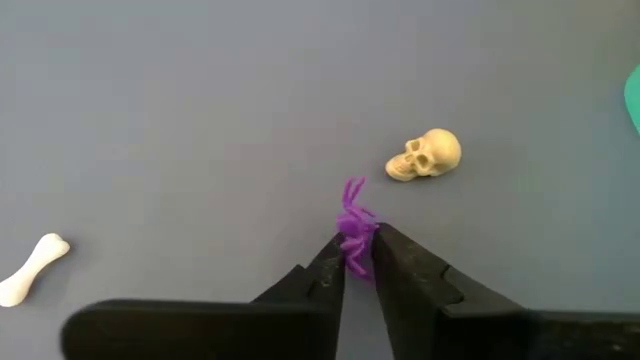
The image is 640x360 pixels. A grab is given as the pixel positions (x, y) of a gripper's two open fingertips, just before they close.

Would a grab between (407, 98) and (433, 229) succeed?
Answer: Yes

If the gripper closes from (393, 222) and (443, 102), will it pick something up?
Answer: No

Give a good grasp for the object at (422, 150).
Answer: [[417, 111], [431, 209]]

